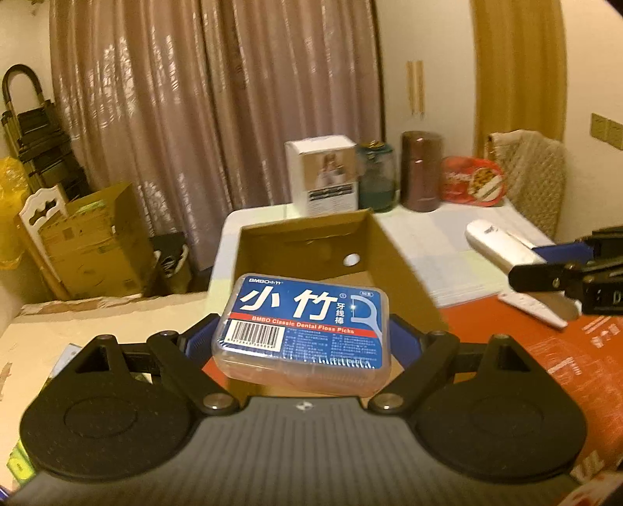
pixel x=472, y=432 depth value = 4 centimeters
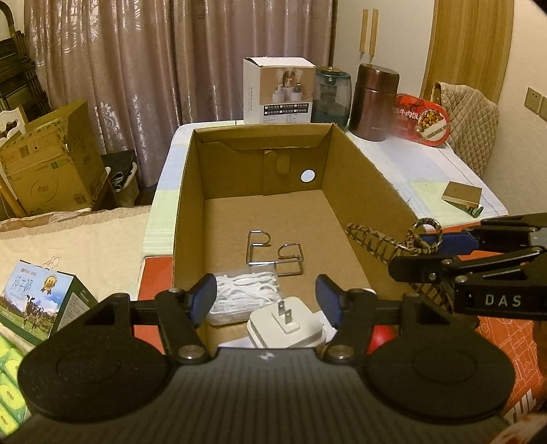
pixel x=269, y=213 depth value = 40 centimeters
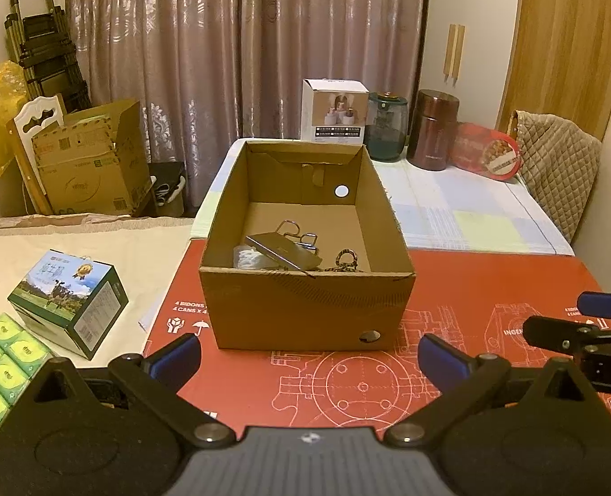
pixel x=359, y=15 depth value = 129 centimeters
